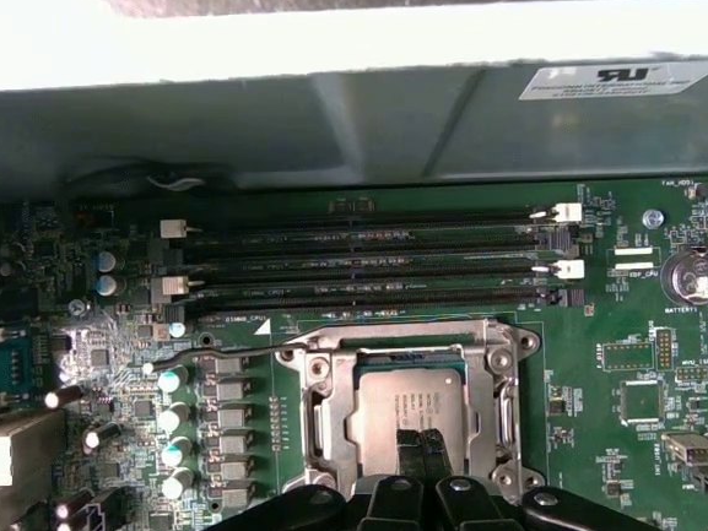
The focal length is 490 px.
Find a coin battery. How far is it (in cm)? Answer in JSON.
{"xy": [696, 277], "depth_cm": 18.6}
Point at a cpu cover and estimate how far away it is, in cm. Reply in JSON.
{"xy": [314, 412], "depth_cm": 18.7}
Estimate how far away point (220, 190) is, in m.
0.189
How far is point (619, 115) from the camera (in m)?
0.106
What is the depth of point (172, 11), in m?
0.042
